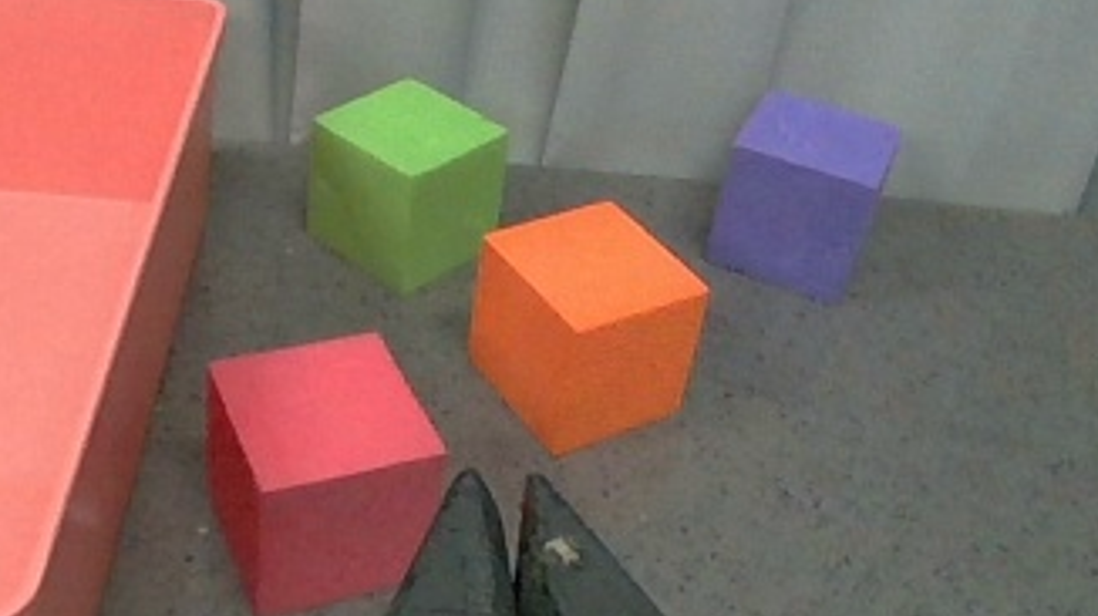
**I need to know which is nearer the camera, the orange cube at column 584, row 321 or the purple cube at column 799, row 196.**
orange cube

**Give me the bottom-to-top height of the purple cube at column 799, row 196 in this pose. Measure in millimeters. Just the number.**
65

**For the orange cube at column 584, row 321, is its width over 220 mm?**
nope

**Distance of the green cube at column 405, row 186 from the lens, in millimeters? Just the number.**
539

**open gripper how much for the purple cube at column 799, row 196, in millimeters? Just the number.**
62

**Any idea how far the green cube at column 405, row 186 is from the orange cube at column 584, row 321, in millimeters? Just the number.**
108

